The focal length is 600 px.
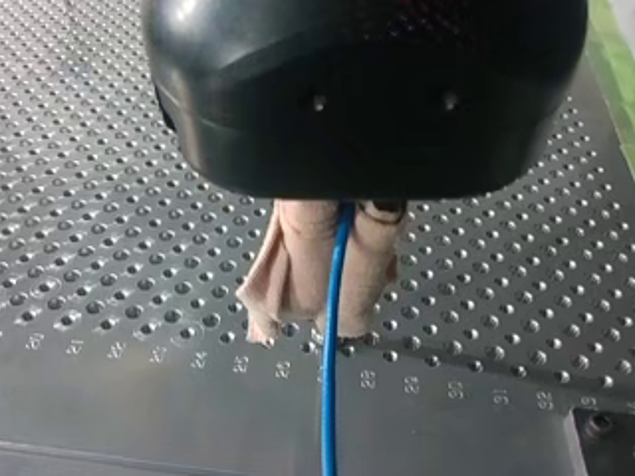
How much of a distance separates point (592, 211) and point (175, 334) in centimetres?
26.5

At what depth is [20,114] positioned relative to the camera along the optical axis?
1.453 feet

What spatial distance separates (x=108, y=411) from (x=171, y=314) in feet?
0.200

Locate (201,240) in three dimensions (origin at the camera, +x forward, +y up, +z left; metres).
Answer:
(0.349, -0.002, 0.068)

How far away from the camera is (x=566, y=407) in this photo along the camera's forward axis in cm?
27.3

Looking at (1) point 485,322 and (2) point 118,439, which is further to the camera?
(1) point 485,322

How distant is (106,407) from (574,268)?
10.10 inches

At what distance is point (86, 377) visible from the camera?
0.885 feet

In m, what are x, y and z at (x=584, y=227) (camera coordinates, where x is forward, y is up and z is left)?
(0.371, 0.006, -0.161)

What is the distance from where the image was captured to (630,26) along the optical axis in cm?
61.7

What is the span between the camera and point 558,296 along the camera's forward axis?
32.5 cm

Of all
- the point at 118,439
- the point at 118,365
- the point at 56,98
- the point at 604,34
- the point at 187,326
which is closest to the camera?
the point at 118,439

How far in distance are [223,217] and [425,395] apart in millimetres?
162

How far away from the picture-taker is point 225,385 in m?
0.271

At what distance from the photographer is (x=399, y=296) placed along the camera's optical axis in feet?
1.046

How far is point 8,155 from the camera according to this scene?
0.399m

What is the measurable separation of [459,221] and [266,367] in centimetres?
15.9

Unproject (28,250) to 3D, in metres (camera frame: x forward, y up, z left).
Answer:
(0.330, -0.007, 0.160)

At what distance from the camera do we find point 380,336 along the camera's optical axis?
298 mm

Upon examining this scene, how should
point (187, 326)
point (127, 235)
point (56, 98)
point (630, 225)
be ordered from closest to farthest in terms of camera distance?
point (187, 326)
point (127, 235)
point (630, 225)
point (56, 98)

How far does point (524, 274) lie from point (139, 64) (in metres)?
0.356

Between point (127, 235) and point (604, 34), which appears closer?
point (127, 235)

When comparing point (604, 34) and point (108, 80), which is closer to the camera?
point (108, 80)
